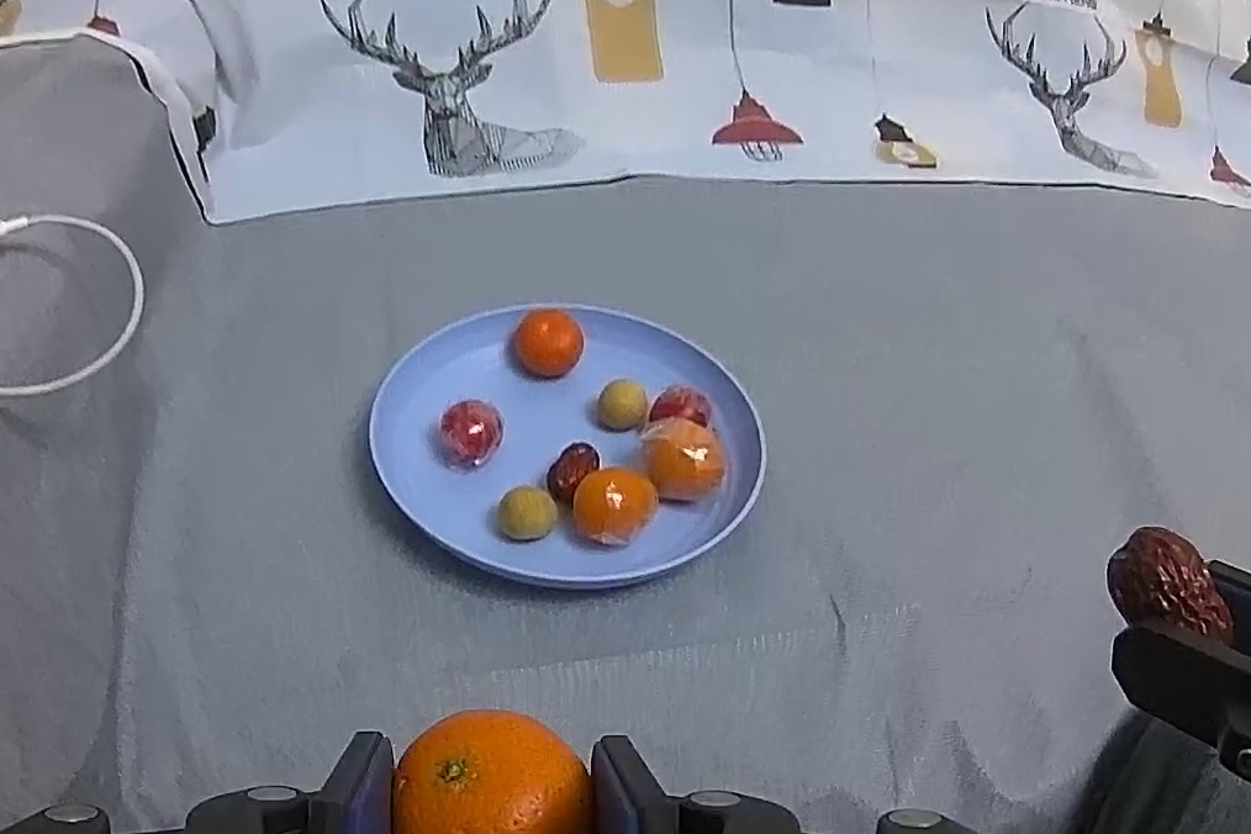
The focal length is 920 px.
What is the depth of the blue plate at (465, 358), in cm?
45.5
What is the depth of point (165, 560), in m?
0.420
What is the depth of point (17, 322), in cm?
33.3
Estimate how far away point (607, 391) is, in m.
0.471
